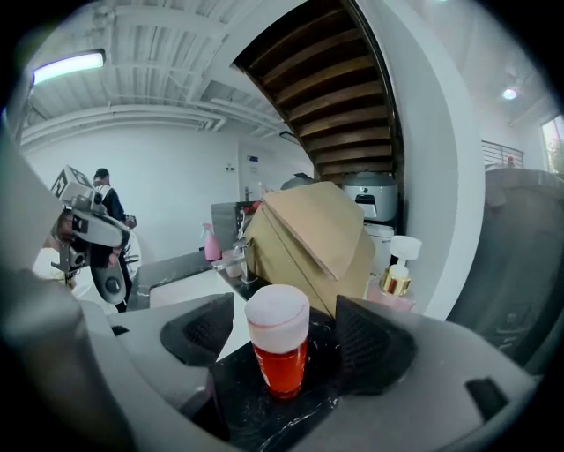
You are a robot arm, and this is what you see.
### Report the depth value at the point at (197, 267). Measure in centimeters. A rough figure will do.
57 cm

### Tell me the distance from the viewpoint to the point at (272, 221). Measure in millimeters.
342 mm

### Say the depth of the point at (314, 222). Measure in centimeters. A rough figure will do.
34 cm

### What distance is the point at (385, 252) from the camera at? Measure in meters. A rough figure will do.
0.67 m

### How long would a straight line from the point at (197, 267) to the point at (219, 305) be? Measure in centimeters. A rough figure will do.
65 cm

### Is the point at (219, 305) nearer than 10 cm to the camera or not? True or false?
true

